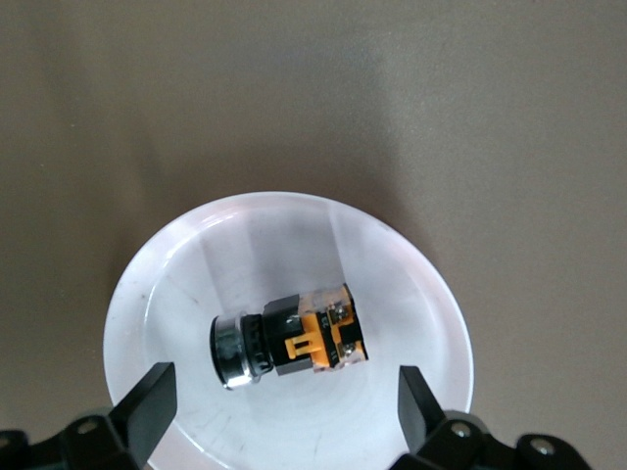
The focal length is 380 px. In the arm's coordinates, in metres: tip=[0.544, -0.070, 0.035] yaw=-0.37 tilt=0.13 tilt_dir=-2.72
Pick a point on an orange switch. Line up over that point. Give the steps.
Orange switch: at (295, 341)
Where the gripper would land: (291, 372)
Offset right in the image ≈ 0.003 m
Offset up in the image ≈ 0.015 m
Image right, in the arm's axes = (cos(yaw), sin(yaw)) = (cos(-0.37), sin(-0.37)) = (0.932, -0.362)
Image up, in the arm's axes = (-sin(yaw), cos(yaw)) = (0.362, 0.932)
Move = offset right · image right + offset up · image up = 0.003 · (0.932, -0.362) + 0.015 · (0.362, 0.932) = (0.008, 0.013) m
Target = tip + move = (0.544, -0.070) + (0.008, 0.013) = (0.552, -0.057) m
Distance to move = √(0.008² + 0.013²) = 0.015 m
Already lined up (within 0.02 m)? 0.015 < 0.02, so yes
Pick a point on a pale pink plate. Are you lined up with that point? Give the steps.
Pale pink plate: at (293, 219)
Where the gripper would land: (291, 372)
Offset right in the image ≈ -0.002 m
Offset up in the image ≈ 0.063 m
Image right, in the arm's axes = (cos(yaw), sin(yaw)) = (cos(-0.37), sin(-0.37)) = (0.932, -0.362)
Image up, in the arm's axes = (-sin(yaw), cos(yaw)) = (0.362, 0.932)
Move = offset right · image right + offset up · image up = -0.002 · (0.932, -0.362) + 0.063 · (0.362, 0.932) = (0.021, 0.059) m
Target = tip + move = (0.544, -0.070) + (0.021, 0.059) = (0.565, -0.011) m
Distance to move = √(0.021² + 0.059²) = 0.063 m
Lined up (within 0.02 m)? 0.063 ≥ 0.02, so no
